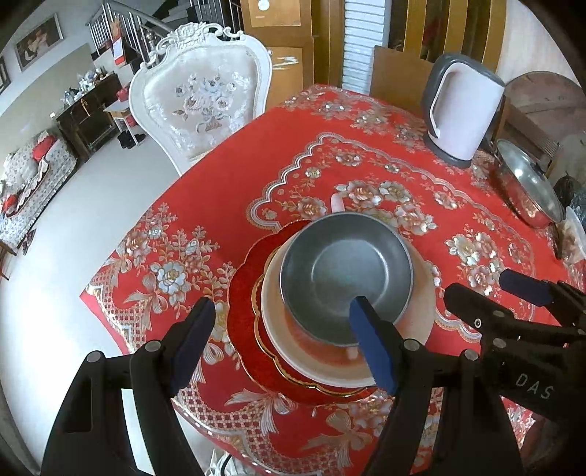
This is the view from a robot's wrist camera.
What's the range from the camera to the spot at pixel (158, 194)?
148.8 centimetres

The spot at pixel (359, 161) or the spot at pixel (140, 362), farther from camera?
The spot at pixel (359, 161)

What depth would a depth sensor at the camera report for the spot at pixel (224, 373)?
22.3 centimetres

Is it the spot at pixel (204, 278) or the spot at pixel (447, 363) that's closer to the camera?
The spot at pixel (447, 363)

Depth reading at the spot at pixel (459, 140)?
33.7 centimetres

